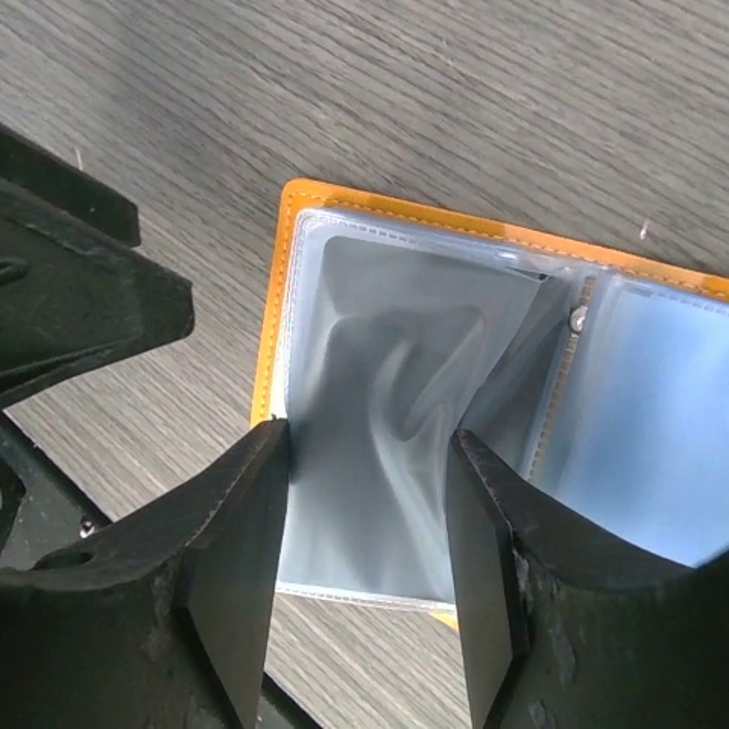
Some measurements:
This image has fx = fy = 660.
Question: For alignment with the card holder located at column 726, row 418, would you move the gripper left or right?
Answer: Aligning the TCP with the card holder located at column 726, row 418 requires a shift to the right.

